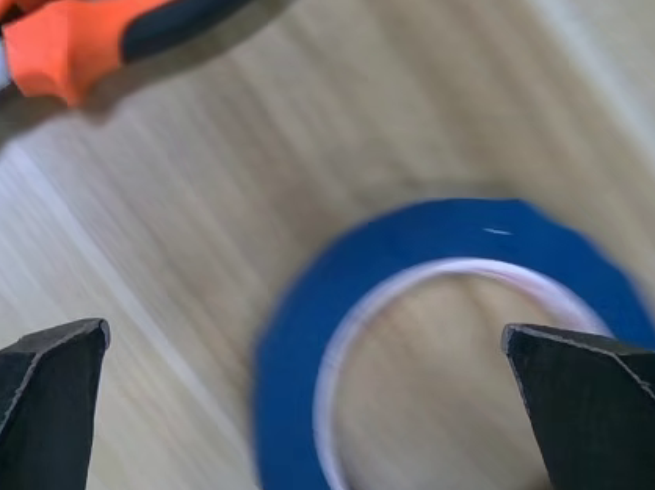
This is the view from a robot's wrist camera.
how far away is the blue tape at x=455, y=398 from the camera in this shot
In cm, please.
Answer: 16.2
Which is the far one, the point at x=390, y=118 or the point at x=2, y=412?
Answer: point at x=390, y=118
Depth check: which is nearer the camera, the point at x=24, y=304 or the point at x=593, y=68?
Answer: point at x=24, y=304
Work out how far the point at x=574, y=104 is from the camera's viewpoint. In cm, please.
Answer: 17.4
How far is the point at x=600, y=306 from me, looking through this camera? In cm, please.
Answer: 16.9
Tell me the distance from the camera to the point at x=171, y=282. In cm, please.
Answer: 15.2
